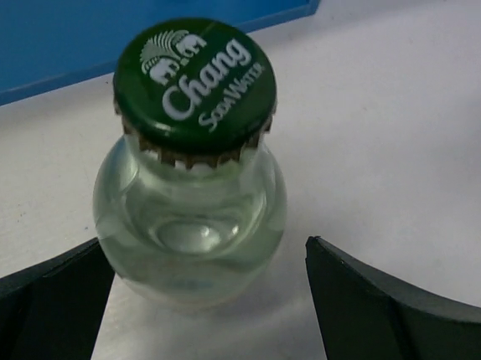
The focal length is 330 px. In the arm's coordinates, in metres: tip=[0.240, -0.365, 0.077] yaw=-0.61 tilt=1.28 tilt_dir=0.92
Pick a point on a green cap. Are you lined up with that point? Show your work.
Green cap: pixel (194, 81)
Going straight down, the gripper lands at: (211, 241)
Gap right in the image ≈ -0.013 m
Gap up in the image ≈ -0.004 m
Image right, in the arm's axes = (cos(yaw), sin(yaw)) = (cos(-0.61), sin(-0.61)) = (0.820, -0.573)
Image up, in the arm's axes = (-sin(yaw), cos(yaw)) = (0.573, 0.820)
Move = gap right × image right + gap up × image up = -0.013 × (0.820, -0.573) + (-0.004) × (0.573, 0.820) = (-0.013, 0.004) m
New position = tip + move = (0.240, -0.365) + (-0.013, 0.004) = (0.227, -0.361) m
Length of the move = √((-0.013)² + 0.004²) = 0.014 m
Lined up (within 0.02 m)? 0.014 < 0.02, so yes
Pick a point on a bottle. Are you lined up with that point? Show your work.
Bottle: pixel (190, 198)
Going straight down, the gripper lands at: (211, 241)
Gap right in the image ≈ -0.012 m
Gap up in the image ≈ -0.012 m (measured parallel to the ground, though from here the point appears above the landing spot)
Image right, in the arm's axes = (cos(yaw), sin(yaw)) = (cos(-0.61), sin(-0.61)) = (0.820, -0.573)
Image up, in the arm's axes = (-sin(yaw), cos(yaw)) = (0.573, 0.820)
Move = gap right × image right + gap up × image up = -0.012 × (0.820, -0.573) + (-0.012) × (0.573, 0.820) = (-0.017, -0.003) m
New position = tip + move = (0.240, -0.365) + (-0.017, -0.003) = (0.223, -0.368) m
Length of the move = √((-0.017)² + (-0.003)²) = 0.017 m
Lined up (within 0.02 m)? 0.017 < 0.02, so yes
